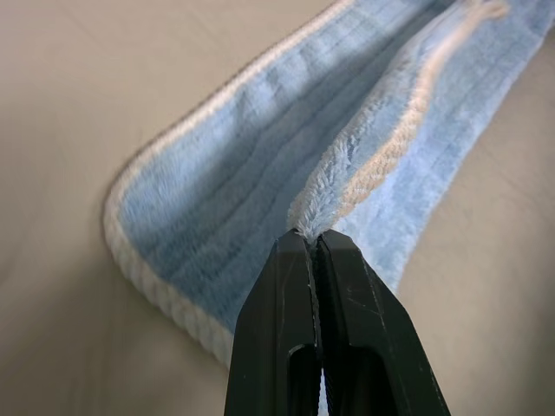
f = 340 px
Estimate depth: the spot at pixel (21, 290).
[1] 11.9 cm
[2] 19.3 cm
Answer: [1]
Find the depth of the spot at pixel (128, 94).
[1] 44.3 cm
[2] 9.9 cm
[3] 16.3 cm
[4] 26.8 cm
Answer: [3]
Is the spot at pixel (125, 99) at a shallower depth than the spot at pixel (199, 332)?
[1] Yes
[2] No
Answer: [2]
Say the depth of the spot at pixel (300, 105).
[1] 11.1 cm
[2] 18.2 cm
[3] 29.9 cm
Answer: [2]
Calculate the distance from the spot at pixel (128, 94) to the spot at pixel (300, 105).
[1] 1.8 cm
[2] 4.0 cm
[3] 0.9 cm
[4] 8.5 cm
Answer: [4]
